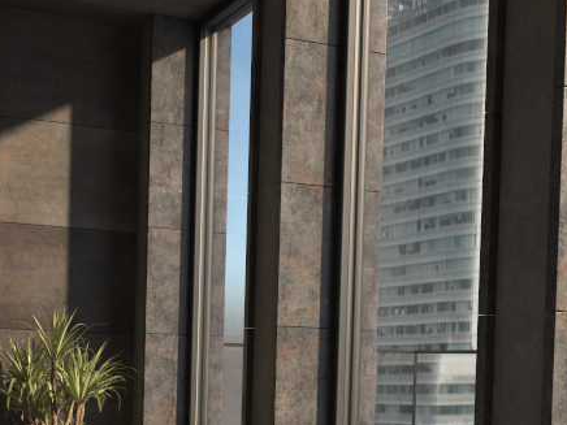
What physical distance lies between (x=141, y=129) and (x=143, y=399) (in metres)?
1.61

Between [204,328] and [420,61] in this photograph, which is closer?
[420,61]

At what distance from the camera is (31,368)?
6.16 metres

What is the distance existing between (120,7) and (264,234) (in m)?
2.19

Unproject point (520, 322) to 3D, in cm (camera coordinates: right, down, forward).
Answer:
(68, 31, 326)

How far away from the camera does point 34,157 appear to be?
676cm

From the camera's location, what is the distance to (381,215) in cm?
468

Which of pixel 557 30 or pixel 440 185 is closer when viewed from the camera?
pixel 557 30

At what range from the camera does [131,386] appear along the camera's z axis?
6824 millimetres

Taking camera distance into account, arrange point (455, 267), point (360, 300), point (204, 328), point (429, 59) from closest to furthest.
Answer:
point (455, 267), point (429, 59), point (360, 300), point (204, 328)

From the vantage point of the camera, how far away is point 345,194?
4938 mm

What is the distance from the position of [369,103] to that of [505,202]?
1545 mm

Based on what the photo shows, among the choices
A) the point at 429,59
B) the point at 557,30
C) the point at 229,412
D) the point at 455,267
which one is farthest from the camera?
the point at 229,412

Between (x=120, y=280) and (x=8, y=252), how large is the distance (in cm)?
66

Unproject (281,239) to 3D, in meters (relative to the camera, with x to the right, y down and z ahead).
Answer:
(-0.01, 0.12, 4.87)

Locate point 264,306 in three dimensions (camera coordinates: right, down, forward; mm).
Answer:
(-83, 408, 5034)

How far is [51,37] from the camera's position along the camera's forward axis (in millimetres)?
6888

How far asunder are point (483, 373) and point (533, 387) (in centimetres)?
22

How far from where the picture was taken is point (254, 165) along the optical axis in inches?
205

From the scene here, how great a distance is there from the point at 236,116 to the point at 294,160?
144 cm

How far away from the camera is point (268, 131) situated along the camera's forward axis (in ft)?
16.9

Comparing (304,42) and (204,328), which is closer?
(304,42)

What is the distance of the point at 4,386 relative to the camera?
615 centimetres
